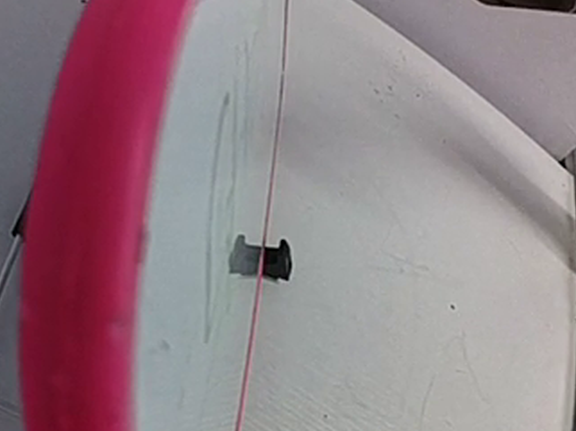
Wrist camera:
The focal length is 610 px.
Prompt: Find the distance between the surface at (351, 310) and the camera.
Response: About 43.2 cm.

Prompt: I want to know how far the surface at (315, 40) is from the camera.
Response: About 62.0 cm.

Prompt: Between the surface at (374, 22) and the surface at (389, 272), how far is it?
Response: About 36.8 cm.

Prompt: Let me know the depth of the surface at (564, 270).
Response: About 62.0 cm.

Prompt: Of the two, the surface at (487, 253) and the surface at (374, 22), which one is farther back?
Response: The surface at (374, 22).

Prompt: Say the depth of the surface at (285, 42).
Response: About 59.1 cm.

